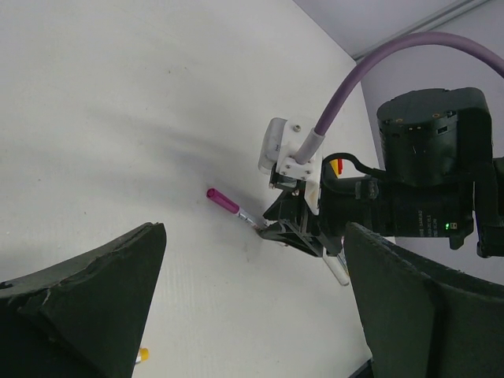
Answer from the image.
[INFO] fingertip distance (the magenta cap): 18.6 cm
